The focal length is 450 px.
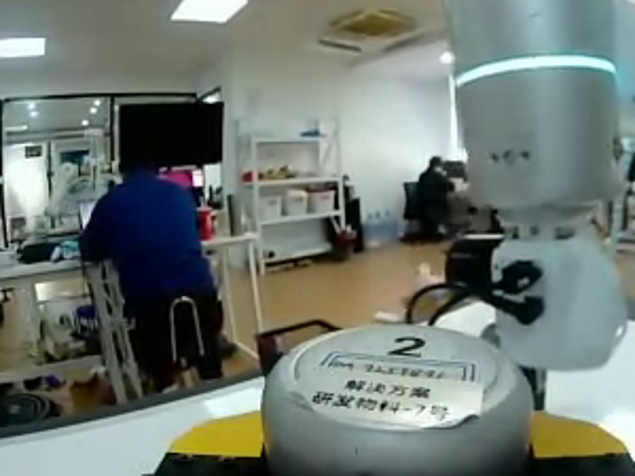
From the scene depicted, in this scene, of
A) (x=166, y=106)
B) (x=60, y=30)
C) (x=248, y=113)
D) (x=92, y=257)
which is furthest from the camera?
(x=248, y=113)

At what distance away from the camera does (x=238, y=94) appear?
504.1 centimetres

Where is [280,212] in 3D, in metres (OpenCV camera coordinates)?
(-0.431, -0.288, 5.170)

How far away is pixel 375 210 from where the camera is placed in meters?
5.760

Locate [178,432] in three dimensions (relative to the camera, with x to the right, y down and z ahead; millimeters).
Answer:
(-153, 201, 426)

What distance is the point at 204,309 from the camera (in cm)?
169.6

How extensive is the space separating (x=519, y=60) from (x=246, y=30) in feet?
15.418

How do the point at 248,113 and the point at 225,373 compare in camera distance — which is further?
the point at 248,113

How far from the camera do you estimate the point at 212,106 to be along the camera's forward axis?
246.0 cm

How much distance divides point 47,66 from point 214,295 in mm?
4660

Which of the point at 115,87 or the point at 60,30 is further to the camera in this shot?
the point at 115,87

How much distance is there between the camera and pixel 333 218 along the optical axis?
5.437m

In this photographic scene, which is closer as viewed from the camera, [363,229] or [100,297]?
[100,297]

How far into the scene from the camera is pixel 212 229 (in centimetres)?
227.4

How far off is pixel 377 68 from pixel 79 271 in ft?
16.008

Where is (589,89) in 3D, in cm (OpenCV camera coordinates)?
(13.7, -7.7, 19.0)

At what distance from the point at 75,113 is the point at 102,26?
1.872 metres

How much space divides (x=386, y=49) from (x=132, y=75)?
11.149 ft

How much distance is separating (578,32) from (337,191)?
526.8 cm

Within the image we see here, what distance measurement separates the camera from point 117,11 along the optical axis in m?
3.428

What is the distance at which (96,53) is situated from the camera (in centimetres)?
443.3

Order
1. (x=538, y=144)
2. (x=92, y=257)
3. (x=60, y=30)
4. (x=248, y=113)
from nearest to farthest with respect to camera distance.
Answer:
(x=538, y=144), (x=92, y=257), (x=60, y=30), (x=248, y=113)

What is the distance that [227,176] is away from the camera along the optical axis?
5.046m
